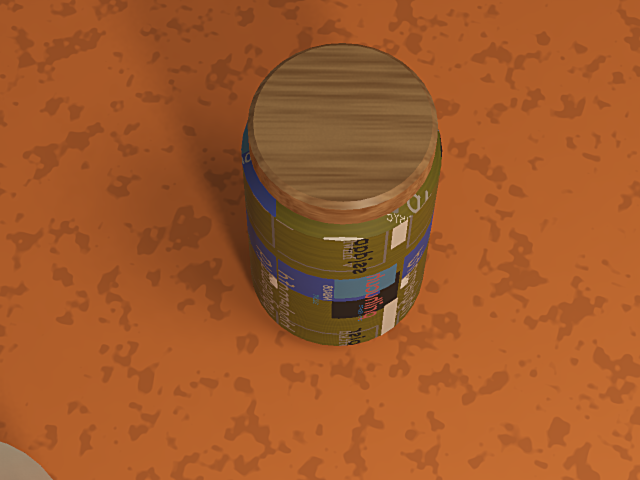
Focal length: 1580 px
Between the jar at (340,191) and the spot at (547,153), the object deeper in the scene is the spot at (547,153).
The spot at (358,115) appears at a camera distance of 53.4cm.
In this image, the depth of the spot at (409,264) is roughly 58.1cm.
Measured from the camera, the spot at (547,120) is 67.6cm away.
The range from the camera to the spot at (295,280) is 57.7cm.
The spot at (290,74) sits 54.1cm from the camera.
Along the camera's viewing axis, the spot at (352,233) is 53.6cm out.
